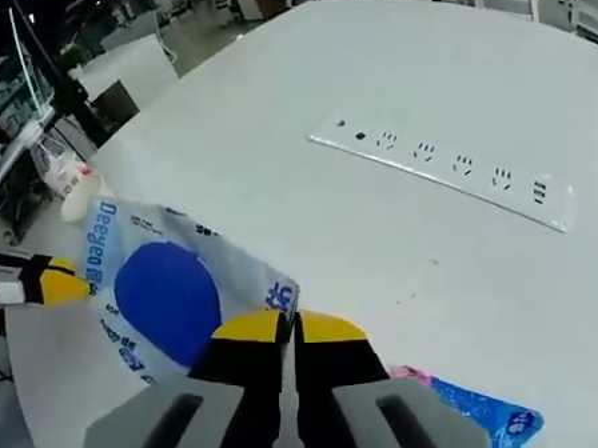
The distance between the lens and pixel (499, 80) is twenty-eight centimetres.
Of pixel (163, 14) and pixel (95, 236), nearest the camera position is pixel (95, 236).
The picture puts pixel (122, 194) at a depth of thirty-six centimetres.
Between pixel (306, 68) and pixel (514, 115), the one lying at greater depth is pixel (306, 68).
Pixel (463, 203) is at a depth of twenty-one centimetres.
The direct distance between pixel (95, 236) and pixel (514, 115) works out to forty-five centimetres.
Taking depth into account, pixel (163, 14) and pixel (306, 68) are five hundred one centimetres apart.
